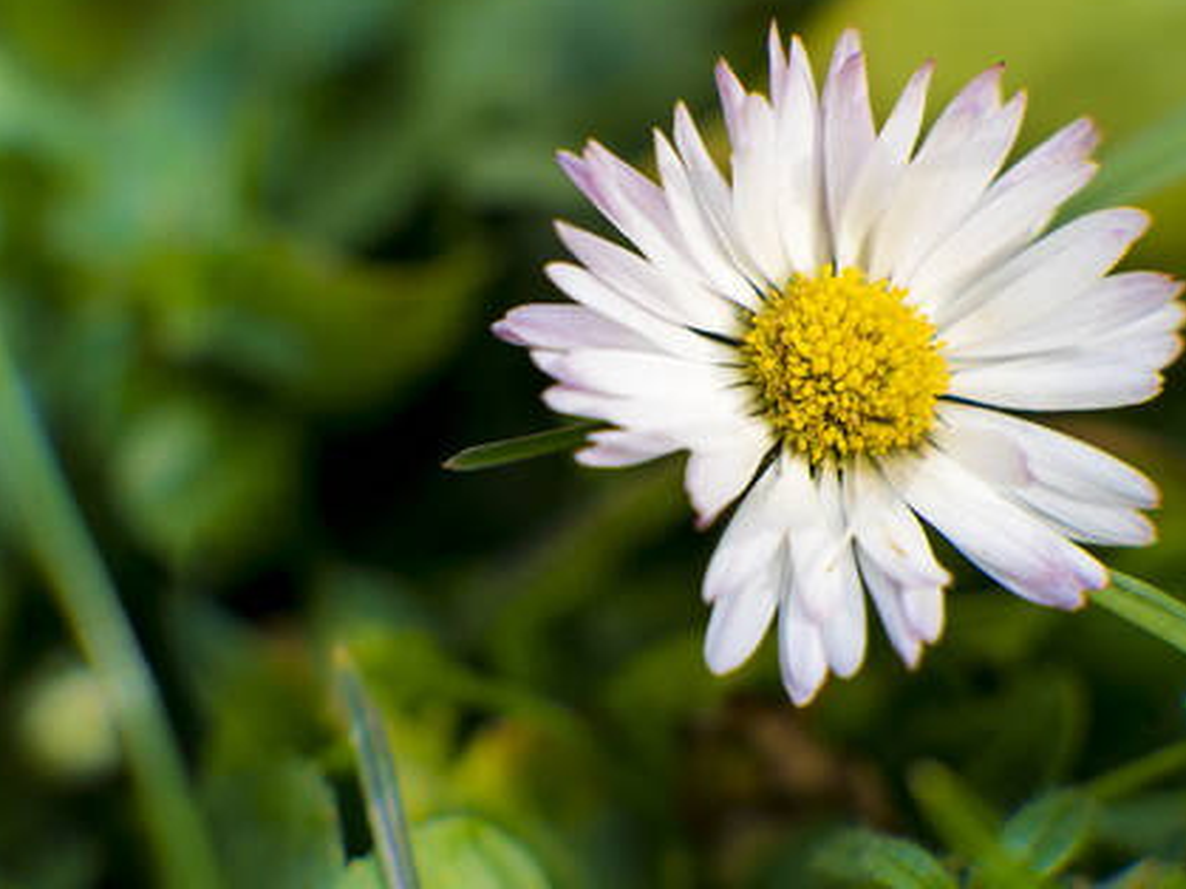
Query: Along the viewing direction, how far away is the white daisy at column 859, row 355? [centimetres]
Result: 6.9 cm
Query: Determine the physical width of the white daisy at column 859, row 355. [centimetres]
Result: 2.4 cm
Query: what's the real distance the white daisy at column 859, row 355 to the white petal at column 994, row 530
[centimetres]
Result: 0.8 cm
